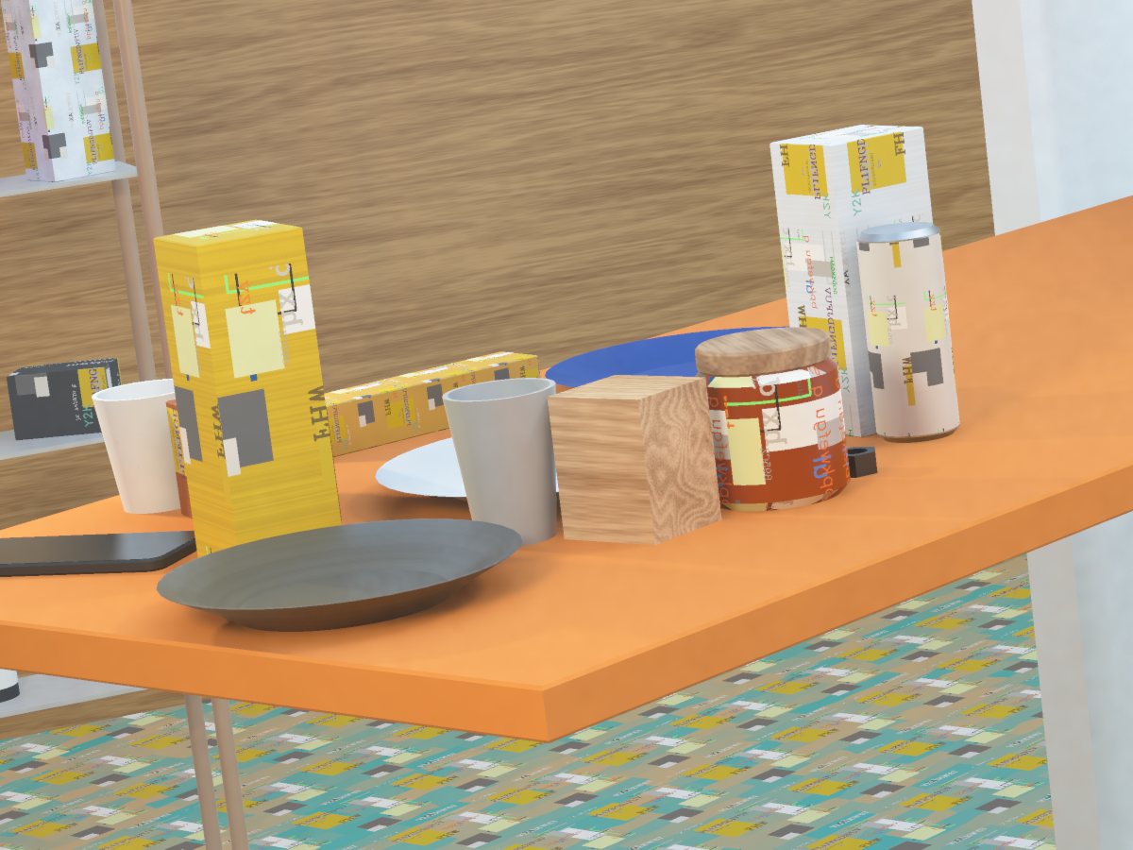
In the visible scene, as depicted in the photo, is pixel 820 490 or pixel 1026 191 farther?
pixel 1026 191

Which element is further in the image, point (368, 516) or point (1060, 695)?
point (1060, 695)

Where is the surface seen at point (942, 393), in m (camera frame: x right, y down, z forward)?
(0.237, -0.020, 2.383)

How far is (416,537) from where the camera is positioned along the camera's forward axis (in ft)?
7.228

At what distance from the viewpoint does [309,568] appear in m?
2.195

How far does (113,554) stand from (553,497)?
0.914ft

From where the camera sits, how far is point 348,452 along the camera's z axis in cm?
258.2

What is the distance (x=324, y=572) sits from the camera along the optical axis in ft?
7.187

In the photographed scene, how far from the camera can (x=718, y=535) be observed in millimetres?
2187

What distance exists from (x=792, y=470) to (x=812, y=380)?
5.5cm

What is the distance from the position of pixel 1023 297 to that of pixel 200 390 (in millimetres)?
877

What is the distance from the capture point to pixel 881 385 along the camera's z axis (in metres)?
2.387

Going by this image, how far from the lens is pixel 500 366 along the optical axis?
8.703 feet

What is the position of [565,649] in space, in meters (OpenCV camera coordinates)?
(-0.001, 0.117, 1.963)

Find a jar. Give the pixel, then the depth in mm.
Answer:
[774, 417], 2222 mm

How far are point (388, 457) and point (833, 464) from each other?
41.6 cm

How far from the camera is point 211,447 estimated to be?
87.70 inches

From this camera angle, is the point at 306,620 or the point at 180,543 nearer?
the point at 306,620

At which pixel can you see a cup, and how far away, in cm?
(140, 444), 244.3 cm
